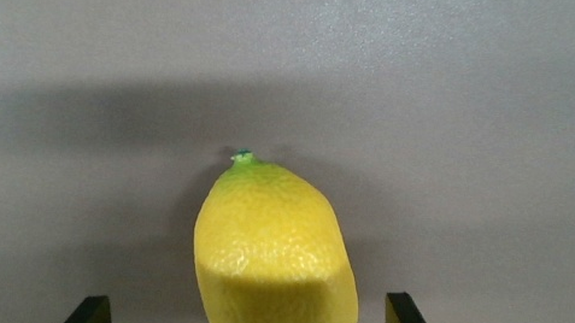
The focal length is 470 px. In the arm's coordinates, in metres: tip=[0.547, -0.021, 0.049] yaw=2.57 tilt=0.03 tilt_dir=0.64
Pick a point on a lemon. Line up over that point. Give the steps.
Lemon: at (275, 266)
Going straight down, the gripper lands at: (249, 300)
Gap right in the picture ≈ 0.009 m
Gap up in the picture ≈ 0.013 m
Picture right, in the arm's axes = (cos(yaw), sin(yaw)) = (cos(2.57), sin(2.57)) = (-0.841, 0.541)
Picture up, in the arm's axes = (-sin(yaw), cos(yaw)) = (-0.541, -0.841)
Move = gap right · picture right + gap up · picture up = 0.009 · (-0.841, 0.541) + 0.013 · (-0.541, -0.841) = (-0.015, -0.006) m
Goal = tip + move = (0.547, -0.021) + (-0.015, -0.006) = (0.532, -0.027) m
Length of the move = √((-0.015)² + (-0.006)²) = 0.016 m
Lined up to begin with (within 0.02 m)? 0.016 < 0.02, so yes
